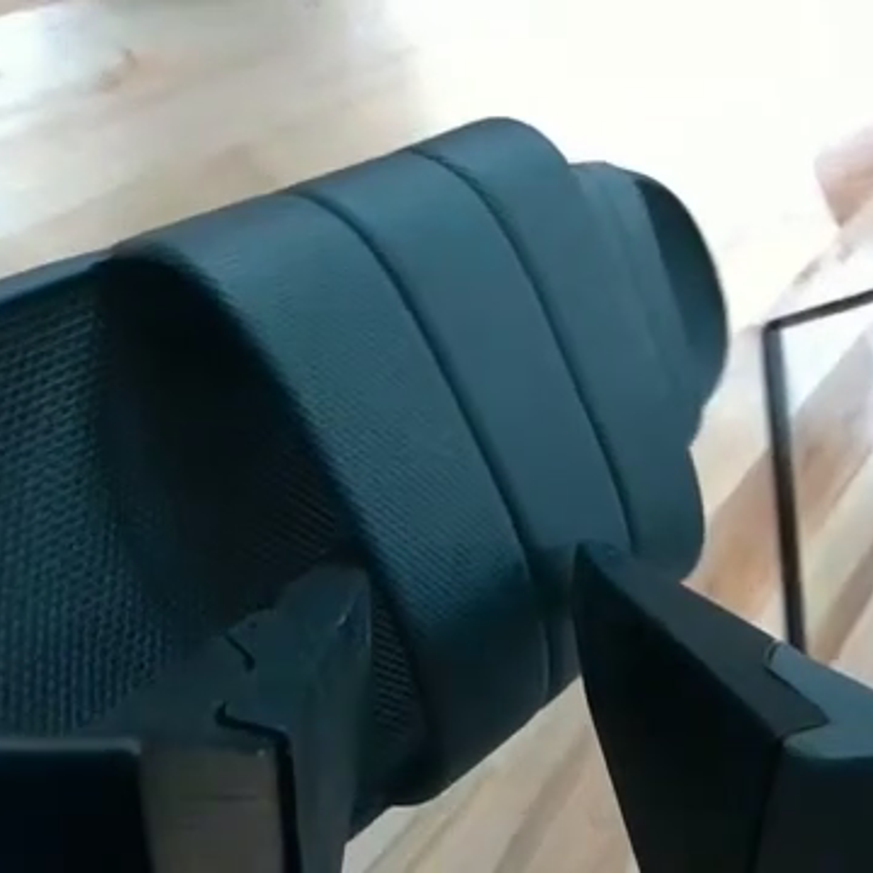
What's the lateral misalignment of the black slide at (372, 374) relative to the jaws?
Left by 0.016 m.
